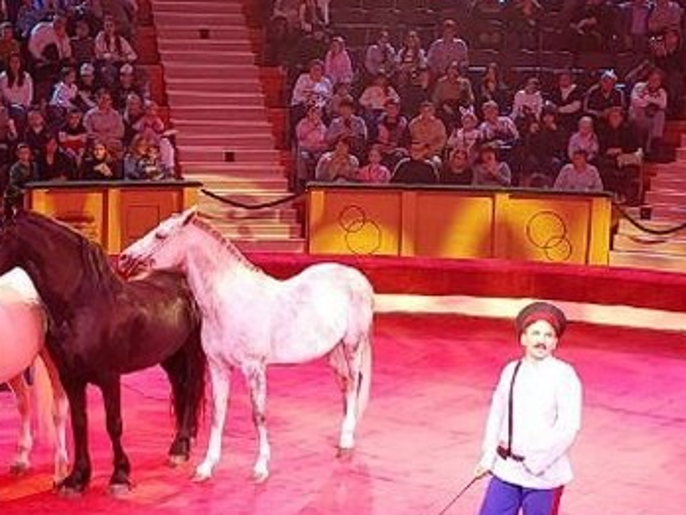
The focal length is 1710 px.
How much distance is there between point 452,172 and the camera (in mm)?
19528

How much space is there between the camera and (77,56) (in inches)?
828

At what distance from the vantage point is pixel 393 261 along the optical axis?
16862 millimetres

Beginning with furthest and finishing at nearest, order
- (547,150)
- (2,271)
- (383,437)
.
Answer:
(547,150) > (383,437) > (2,271)

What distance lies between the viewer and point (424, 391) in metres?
13.5

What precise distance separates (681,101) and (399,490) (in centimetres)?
1316

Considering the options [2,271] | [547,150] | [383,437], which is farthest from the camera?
[547,150]

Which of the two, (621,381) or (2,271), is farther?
(621,381)

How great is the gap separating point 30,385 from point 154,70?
12.8 metres

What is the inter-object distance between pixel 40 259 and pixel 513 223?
31.8 feet

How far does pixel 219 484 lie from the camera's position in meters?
10.7

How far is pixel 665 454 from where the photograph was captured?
11735 millimetres

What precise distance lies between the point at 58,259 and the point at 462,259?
8.18m

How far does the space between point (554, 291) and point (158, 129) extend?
5.53m

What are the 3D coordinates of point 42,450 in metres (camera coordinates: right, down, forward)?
(-2.04, 1.31, 11.52)

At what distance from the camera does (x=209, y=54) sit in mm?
23988

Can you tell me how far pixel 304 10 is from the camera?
23.4 metres

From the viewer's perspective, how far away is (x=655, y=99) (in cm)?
2158

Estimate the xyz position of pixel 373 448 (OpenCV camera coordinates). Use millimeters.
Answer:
(208, 1308, 11668)

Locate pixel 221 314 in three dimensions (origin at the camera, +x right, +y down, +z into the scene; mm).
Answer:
(-757, 357, 10645)

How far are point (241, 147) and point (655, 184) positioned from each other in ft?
17.8

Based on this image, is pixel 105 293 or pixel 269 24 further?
pixel 269 24

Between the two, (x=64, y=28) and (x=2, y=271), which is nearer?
(x=2, y=271)
